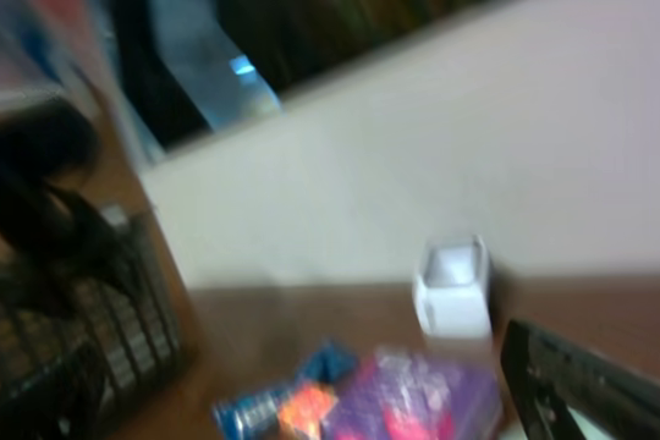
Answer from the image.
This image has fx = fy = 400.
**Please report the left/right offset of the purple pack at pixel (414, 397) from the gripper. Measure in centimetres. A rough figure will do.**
right 11

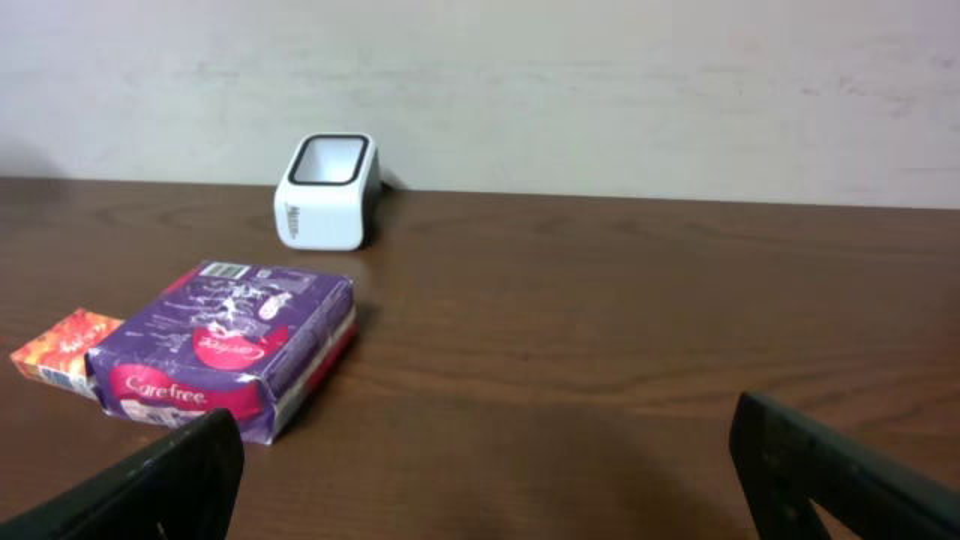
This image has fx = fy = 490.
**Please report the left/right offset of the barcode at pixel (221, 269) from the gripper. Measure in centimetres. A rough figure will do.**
left 19

